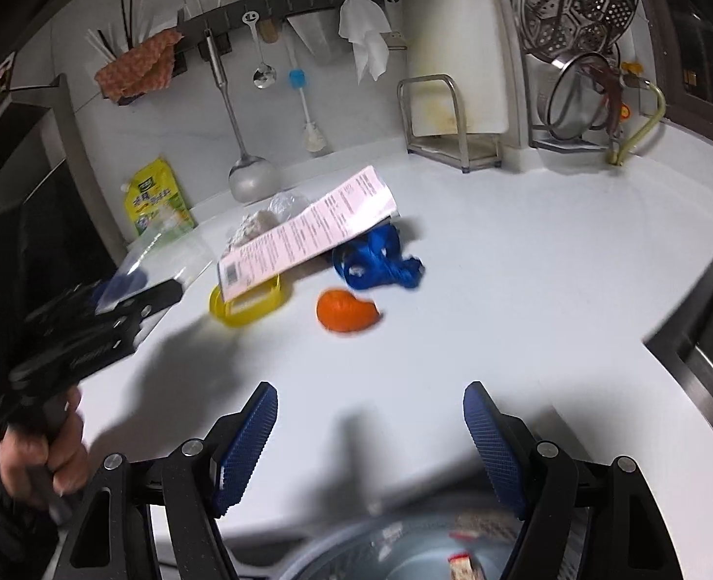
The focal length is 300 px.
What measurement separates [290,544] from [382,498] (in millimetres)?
53

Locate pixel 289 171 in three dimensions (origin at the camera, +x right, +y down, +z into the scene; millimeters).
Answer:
(-138, -246, 576)

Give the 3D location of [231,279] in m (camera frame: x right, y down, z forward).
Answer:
(-0.122, -0.012, 0.275)

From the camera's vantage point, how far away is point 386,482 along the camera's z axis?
0.124 m

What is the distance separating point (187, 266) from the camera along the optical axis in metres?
0.193

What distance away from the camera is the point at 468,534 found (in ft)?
0.304

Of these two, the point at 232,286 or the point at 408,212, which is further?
the point at 408,212

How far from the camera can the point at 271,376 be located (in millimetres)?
195

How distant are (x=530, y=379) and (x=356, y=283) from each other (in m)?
0.153

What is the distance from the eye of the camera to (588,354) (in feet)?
0.478

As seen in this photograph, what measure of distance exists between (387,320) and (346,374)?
0.172 feet

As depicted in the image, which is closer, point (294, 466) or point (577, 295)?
point (294, 466)

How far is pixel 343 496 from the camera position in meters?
0.121

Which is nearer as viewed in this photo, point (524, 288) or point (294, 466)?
point (294, 466)

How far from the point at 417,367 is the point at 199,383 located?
0.547ft

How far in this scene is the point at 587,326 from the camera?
0.530 ft

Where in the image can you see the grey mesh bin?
(393,569)

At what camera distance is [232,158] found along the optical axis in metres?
0.530
